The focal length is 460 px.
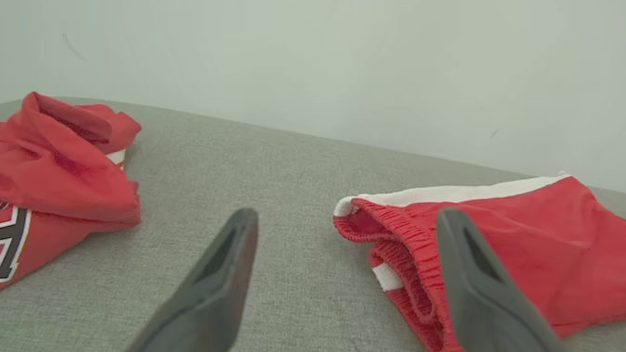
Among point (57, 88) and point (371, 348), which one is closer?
point (371, 348)

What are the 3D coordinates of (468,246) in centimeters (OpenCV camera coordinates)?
(3.0, 1.4, 8.7)

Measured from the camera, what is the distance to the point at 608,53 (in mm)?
563

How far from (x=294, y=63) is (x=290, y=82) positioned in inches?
1.00

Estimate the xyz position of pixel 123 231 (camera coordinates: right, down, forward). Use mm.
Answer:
(-112, 33, 275)

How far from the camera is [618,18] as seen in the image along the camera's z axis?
54.3 cm

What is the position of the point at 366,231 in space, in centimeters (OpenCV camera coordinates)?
(3.2, 3.3, 26.7)

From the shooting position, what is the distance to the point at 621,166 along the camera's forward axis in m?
0.641

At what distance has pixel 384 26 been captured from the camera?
0.545 metres

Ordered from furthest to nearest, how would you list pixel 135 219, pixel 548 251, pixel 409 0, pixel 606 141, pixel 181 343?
pixel 606 141 → pixel 409 0 → pixel 135 219 → pixel 548 251 → pixel 181 343

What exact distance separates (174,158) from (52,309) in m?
0.161

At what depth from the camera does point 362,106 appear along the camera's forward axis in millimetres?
592

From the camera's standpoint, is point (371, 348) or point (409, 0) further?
point (409, 0)

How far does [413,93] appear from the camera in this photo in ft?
1.919

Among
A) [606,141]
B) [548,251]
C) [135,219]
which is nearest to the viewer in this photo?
[548,251]

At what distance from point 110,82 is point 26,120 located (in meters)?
0.359

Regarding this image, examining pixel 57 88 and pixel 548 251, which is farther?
pixel 57 88

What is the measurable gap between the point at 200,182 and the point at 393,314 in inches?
6.62

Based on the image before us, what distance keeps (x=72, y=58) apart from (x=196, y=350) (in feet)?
1.911

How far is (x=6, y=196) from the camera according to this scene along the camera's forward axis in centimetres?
22.3

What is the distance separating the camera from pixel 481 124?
0.607 m

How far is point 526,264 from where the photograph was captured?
0.787ft

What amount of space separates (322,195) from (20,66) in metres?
0.449
